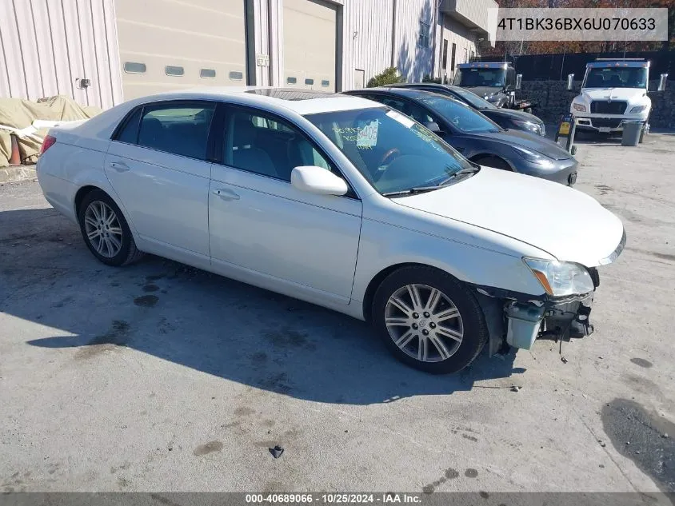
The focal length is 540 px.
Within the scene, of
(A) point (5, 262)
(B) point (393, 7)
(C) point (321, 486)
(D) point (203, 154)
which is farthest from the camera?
(B) point (393, 7)

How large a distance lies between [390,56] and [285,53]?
8.44m

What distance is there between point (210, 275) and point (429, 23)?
24.7m

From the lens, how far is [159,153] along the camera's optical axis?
433cm

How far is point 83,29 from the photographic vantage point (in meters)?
9.50

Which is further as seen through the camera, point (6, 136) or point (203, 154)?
point (6, 136)

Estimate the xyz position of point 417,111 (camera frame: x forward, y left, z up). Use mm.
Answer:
(7583, -1136, 2000)

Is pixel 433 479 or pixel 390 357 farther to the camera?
pixel 390 357

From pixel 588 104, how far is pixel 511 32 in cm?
2640

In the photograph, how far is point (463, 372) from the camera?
11.5 feet

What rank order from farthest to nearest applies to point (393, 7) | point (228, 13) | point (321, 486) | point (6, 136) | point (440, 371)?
point (393, 7)
point (228, 13)
point (6, 136)
point (440, 371)
point (321, 486)

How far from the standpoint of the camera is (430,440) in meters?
2.87

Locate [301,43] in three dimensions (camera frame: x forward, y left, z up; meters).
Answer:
(15.30, 1.04, 5.98)

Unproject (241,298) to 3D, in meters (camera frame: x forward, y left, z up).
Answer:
(4.45, 0.79, -0.38)

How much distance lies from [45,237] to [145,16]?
651cm

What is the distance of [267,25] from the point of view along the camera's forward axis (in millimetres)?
13460

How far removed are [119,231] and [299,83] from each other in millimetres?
11662

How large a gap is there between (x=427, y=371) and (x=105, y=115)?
358cm

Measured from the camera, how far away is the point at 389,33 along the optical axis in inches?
834

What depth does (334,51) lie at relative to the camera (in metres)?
17.0

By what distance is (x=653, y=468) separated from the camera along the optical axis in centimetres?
272

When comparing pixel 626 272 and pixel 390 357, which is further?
pixel 626 272

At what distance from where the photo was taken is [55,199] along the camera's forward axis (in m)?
5.12
